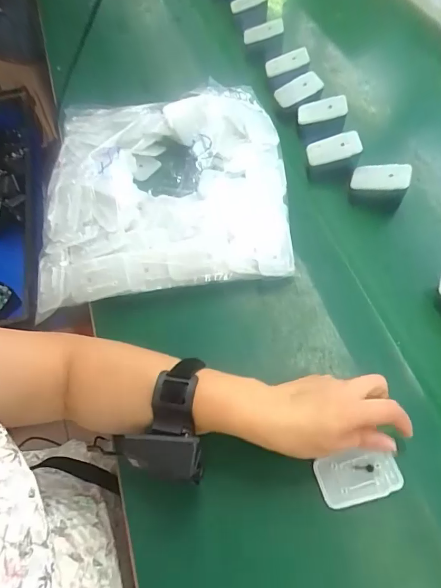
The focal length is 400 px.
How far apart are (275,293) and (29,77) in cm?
105.3

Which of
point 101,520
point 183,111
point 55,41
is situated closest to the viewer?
point 101,520

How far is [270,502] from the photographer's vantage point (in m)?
0.35

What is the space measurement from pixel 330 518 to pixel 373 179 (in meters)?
0.38

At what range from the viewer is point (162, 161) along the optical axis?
548 mm

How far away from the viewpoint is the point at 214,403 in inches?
13.06

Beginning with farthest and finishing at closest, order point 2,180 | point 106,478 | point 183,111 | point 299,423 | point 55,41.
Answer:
point 55,41 → point 2,180 → point 183,111 → point 106,478 → point 299,423

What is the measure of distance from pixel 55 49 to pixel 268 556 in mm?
1402

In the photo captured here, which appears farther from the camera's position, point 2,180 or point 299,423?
point 2,180

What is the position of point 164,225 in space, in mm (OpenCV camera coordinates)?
(-64, -79, 463)

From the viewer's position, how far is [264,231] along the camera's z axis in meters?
0.46

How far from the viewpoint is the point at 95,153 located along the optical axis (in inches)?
19.78

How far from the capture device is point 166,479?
35.6cm

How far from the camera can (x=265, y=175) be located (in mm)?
505

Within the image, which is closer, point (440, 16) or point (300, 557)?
point (300, 557)

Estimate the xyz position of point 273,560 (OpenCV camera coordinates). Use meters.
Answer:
(0.043, 0.217, 0.330)

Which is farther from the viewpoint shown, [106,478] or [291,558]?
[106,478]

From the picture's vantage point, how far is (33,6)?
100.2 centimetres

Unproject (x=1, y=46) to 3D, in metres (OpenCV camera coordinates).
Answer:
(-0.576, -0.651, 1.063)

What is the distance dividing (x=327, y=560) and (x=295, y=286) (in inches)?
10.09

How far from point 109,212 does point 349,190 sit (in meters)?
0.30

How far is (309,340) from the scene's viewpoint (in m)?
0.42

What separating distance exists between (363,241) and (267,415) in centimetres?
26.8
